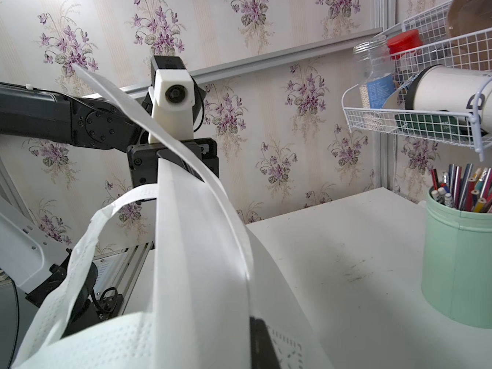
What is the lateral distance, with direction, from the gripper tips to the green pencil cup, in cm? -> right 27.2 centimeters
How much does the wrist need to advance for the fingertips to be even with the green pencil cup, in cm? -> 17.2 centimeters
